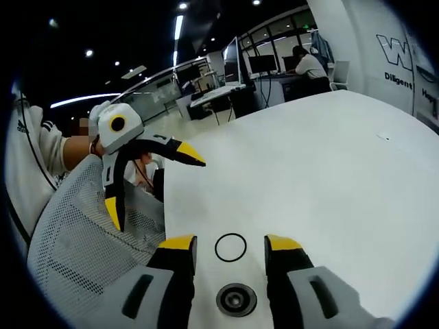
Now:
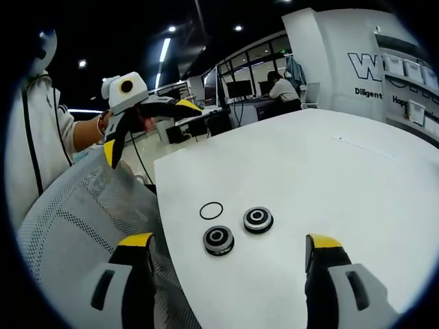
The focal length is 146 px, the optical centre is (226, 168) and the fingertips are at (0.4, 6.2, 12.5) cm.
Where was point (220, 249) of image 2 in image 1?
[239, 314]
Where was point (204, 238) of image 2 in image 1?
[218, 299]
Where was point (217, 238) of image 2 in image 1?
[235, 304]
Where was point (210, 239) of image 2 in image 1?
[225, 303]
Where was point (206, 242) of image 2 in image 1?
[220, 306]
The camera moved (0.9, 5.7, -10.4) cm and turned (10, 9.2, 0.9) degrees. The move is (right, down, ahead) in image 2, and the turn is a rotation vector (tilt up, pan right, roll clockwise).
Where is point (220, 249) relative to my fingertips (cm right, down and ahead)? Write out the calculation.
In image 1: (239, 314)
Lens distortion: too large to triangulate
Depth: about 16.4 cm
Right of the camera: about -0.8 cm
Down from the camera: about 10.3 cm
Offset = (right, down, depth) - fingertips = (-0.8, 10.3, 16.4) - (0.4, 6.2, 12.5) = (-1.2, 4.1, 3.9) cm
Would the fingertips close on that exact spot? no
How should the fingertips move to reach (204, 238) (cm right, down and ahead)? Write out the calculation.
In image 1: (218, 299)
Lens distortion: too large to triangulate
Depth: about 18.3 cm
Right of the camera: about -2.9 cm
Down from the camera: about 9.6 cm
Offset = (right, down, depth) - fingertips = (-2.9, 9.6, 18.3) - (0.4, 6.2, 12.5) = (-3.3, 3.4, 5.8) cm
Would the fingertips close on that exact spot? no
